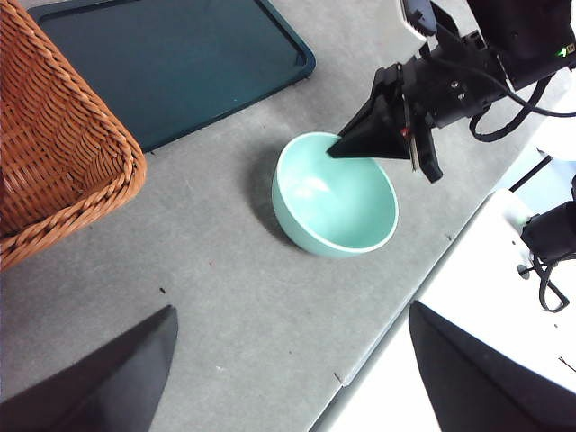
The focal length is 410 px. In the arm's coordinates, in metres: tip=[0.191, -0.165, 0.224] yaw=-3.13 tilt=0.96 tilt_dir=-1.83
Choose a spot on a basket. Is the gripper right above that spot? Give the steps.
Basket: at (54, 136)
Where the gripper would land: (191, 402)
Offset right in the picture: about -0.128 m
Offset up in the picture: about 0.171 m
Picture right, in the arm's axes = (cos(yaw), sin(yaw)) = (cos(-3.13), sin(-3.13)) = (-1.000, -0.012)
Picture up, in the arm's axes = (-sin(yaw), cos(yaw)) = (0.012, -1.000)
Move = offset right * picture right + offset up * picture up = -0.128 * (-1.000, -0.012) + 0.171 * (0.012, -1.000) = (0.130, -0.169) m
New position = tip + move = (0.191, -0.165) + (0.130, -0.169) = (0.321, -0.334) m
Length of the move = sqrt(0.130^2 + (-0.169)^2) = 0.213 m
Lined up (within 0.02 m)? 0.213 >= 0.02, so no
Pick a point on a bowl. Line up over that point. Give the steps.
Bowl: at (335, 193)
Where the gripper would land: (191, 402)
Offset right in the picture: about 0.118 m
Offset up in the picture: about 0.200 m
Picture right, in the arm's axes = (cos(yaw), sin(yaw)) = (cos(-3.13), sin(-3.13)) = (-1.000, -0.012)
Picture up, in the arm's axes = (-sin(yaw), cos(yaw)) = (0.012, -1.000)
Move = offset right * picture right + offset up * picture up = 0.118 * (-1.000, -0.012) + 0.200 * (0.012, -1.000) = (-0.116, -0.201) m
New position = tip + move = (0.191, -0.165) + (-0.116, -0.201) = (0.075, -0.366) m
Length of the move = sqrt((-0.116)^2 + (-0.201)^2) = 0.232 m
Lined up to begin with (within 0.02 m)? 0.232 >= 0.02, so no
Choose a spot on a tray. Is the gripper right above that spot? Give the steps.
Tray: at (172, 63)
Where the gripper would land: (191, 402)
Offset right in the picture: about -0.061 m
Offset up in the picture: about 0.301 m
Picture right, in the arm's axes = (cos(yaw), sin(yaw)) = (cos(-3.13), sin(-3.13)) = (-1.000, -0.012)
Picture up, in the arm's axes = (-sin(yaw), cos(yaw)) = (0.012, -1.000)
Move = offset right * picture right + offset up * picture up = -0.061 * (-1.000, -0.012) + 0.301 * (0.012, -1.000) = (0.065, -0.300) m
New position = tip + move = (0.191, -0.165) + (0.065, -0.300) = (0.256, -0.465) m
Length of the move = sqrt(0.065^2 + (-0.300)^2) = 0.307 m
Lined up (within 0.02 m)? 0.307 >= 0.02, so no
